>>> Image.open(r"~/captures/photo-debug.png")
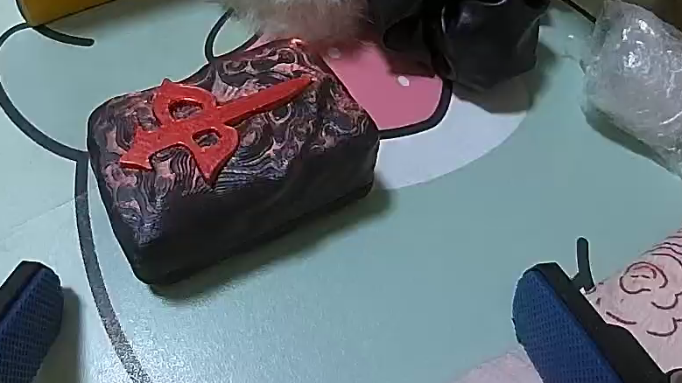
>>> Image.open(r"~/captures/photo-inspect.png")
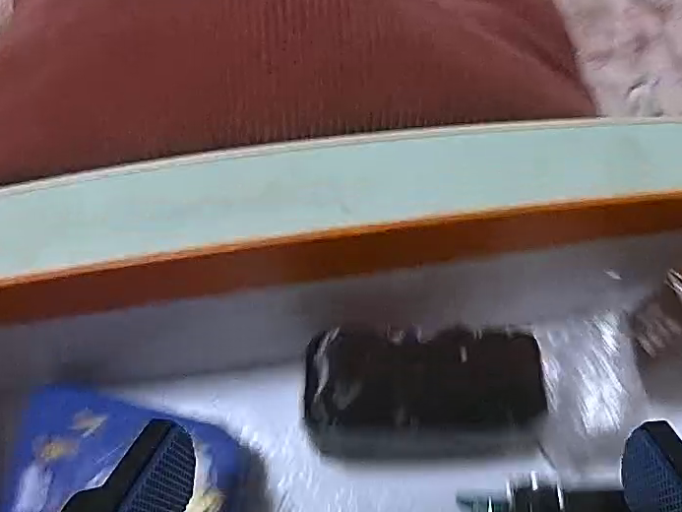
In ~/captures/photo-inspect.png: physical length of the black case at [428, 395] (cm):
6.4
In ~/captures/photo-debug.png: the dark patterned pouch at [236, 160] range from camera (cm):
11.5
